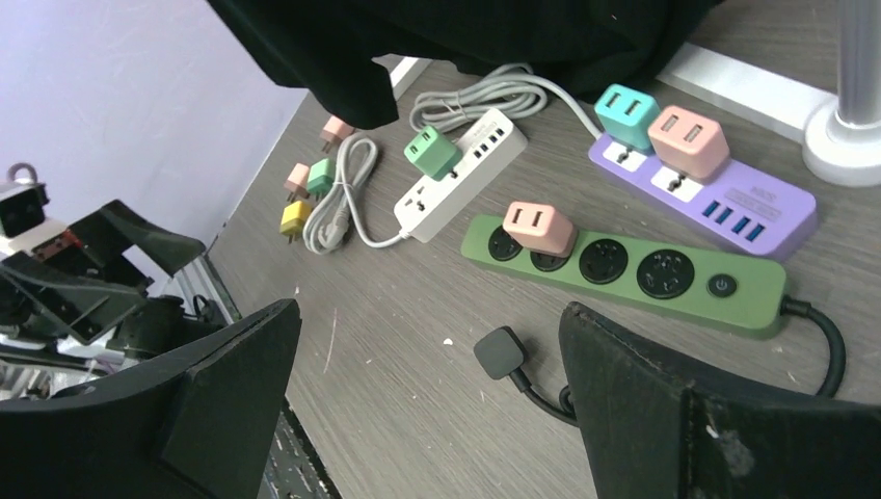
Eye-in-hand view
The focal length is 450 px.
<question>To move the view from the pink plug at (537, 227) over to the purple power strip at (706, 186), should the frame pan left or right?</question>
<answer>Right.</answer>
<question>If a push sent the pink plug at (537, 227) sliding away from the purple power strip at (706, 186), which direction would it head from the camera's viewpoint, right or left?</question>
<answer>Left.</answer>
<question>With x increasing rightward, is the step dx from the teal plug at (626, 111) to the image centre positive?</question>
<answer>No.</answer>
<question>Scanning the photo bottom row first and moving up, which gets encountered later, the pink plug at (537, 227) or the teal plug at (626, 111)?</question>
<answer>The teal plug.</answer>
